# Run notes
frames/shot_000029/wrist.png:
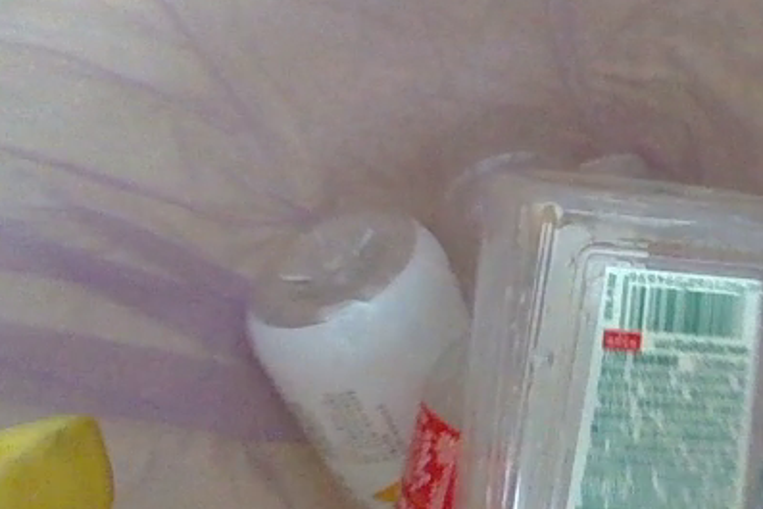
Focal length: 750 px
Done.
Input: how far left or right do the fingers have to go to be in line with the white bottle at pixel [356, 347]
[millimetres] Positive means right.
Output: -34
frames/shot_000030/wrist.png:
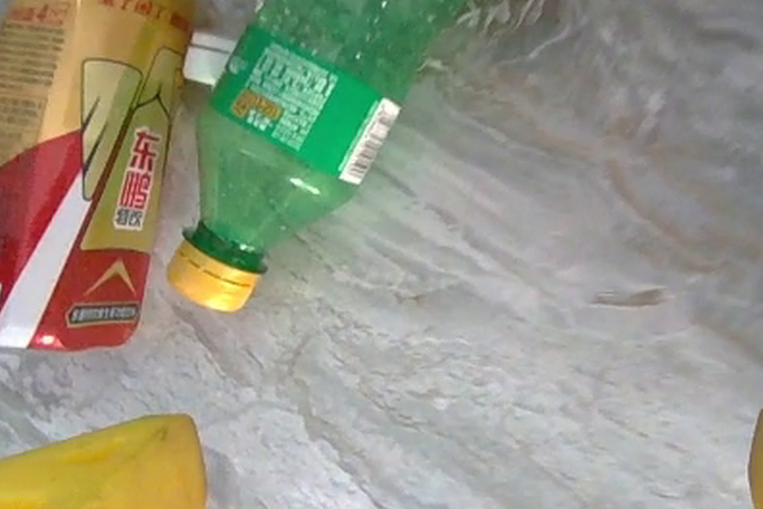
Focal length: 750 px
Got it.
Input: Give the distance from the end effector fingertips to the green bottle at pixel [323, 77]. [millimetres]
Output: 168
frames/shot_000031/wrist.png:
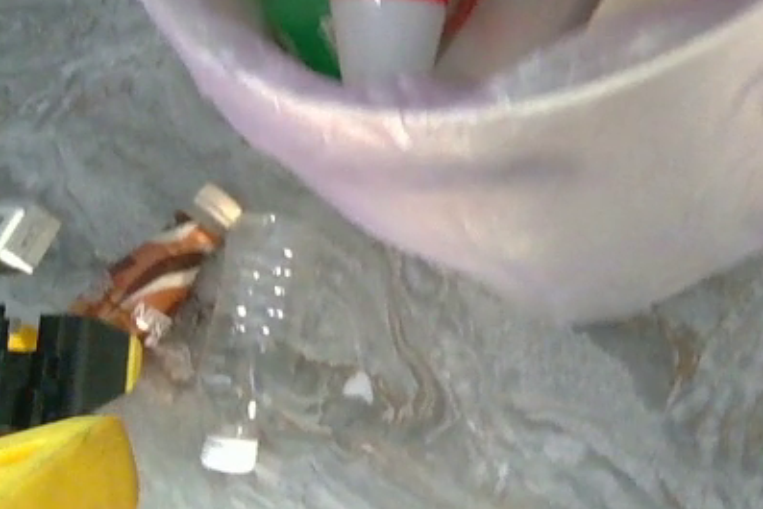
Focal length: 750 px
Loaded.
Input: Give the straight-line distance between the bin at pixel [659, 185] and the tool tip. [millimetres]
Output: 131
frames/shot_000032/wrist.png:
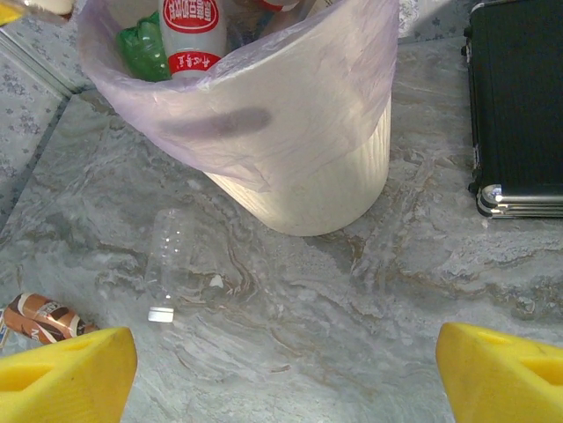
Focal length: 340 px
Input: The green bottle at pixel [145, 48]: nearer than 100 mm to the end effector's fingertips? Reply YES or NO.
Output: NO
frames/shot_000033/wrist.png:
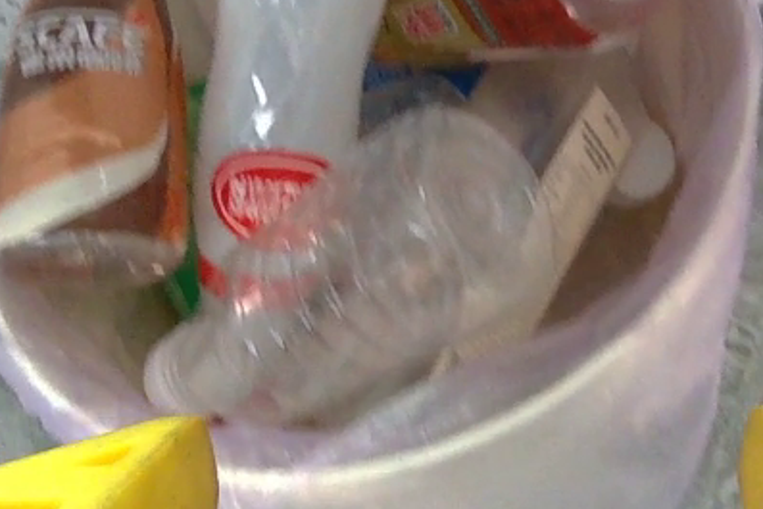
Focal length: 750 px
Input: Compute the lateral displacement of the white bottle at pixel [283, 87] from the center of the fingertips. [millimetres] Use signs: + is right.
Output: -60
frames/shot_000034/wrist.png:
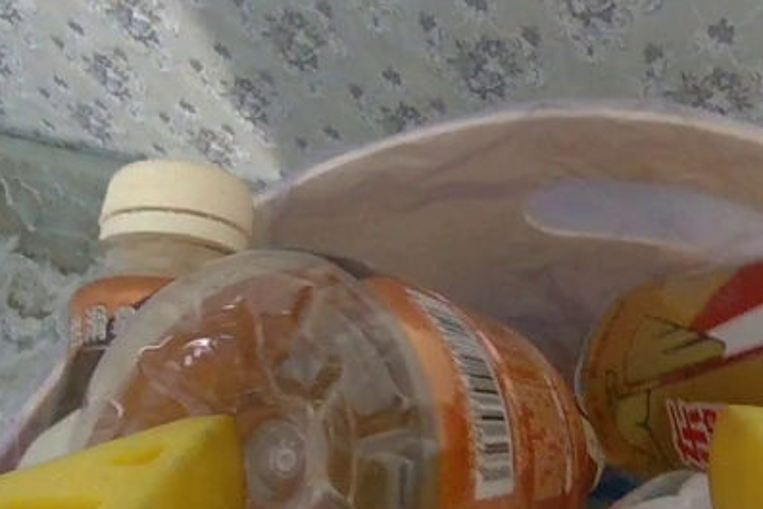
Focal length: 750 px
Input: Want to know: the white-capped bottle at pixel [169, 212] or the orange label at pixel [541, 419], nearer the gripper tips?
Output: orange label
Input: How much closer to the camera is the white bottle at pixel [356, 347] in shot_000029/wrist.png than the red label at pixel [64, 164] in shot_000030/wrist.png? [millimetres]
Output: 37
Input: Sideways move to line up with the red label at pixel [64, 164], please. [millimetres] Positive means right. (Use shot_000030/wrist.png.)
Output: -141
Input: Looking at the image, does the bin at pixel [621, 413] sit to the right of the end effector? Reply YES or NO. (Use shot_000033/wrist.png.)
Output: YES
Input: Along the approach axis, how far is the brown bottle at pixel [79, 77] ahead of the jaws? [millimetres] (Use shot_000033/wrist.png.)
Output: 151
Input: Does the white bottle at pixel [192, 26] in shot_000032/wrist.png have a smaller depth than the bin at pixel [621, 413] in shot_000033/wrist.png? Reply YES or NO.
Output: NO
